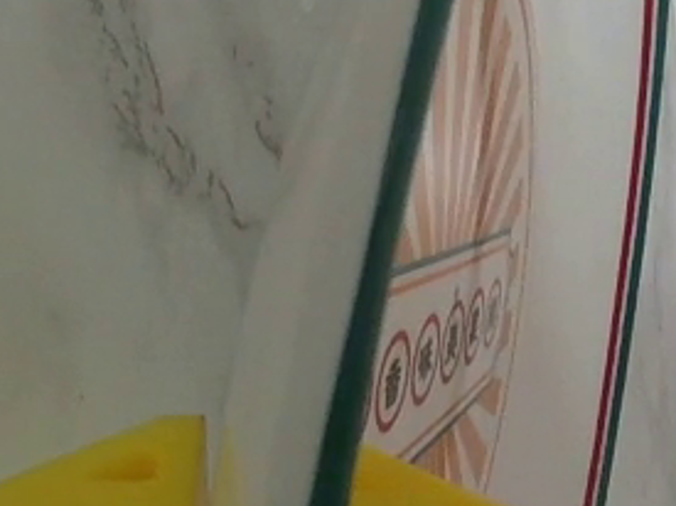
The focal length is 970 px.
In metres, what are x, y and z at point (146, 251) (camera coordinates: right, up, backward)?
(-0.023, 0.000, -0.116)

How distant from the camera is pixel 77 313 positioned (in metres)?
0.107

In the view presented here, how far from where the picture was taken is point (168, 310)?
12.0cm

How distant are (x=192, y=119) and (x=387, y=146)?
7.2 centimetres

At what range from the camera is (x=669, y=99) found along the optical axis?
323 millimetres

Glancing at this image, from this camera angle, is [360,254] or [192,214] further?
[192,214]

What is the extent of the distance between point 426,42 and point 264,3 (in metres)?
0.083

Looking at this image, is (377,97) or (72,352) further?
(72,352)

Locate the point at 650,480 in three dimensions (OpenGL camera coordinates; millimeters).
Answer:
(98, -72, -324)

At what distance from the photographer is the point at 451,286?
15.0 centimetres

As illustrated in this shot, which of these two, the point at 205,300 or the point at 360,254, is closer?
the point at 360,254

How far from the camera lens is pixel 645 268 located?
1.009 ft

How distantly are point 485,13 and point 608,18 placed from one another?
0.053 meters

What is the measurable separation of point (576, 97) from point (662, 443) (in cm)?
18.4

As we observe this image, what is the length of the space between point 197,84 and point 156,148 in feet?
0.037

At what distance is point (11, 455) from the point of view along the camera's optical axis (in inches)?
3.94

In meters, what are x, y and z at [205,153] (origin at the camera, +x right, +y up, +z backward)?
(-0.017, 0.013, -0.124)

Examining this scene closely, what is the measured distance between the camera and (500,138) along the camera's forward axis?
159mm

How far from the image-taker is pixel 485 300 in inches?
6.59

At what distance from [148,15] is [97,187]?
2.2 centimetres

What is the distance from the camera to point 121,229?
0.112 metres
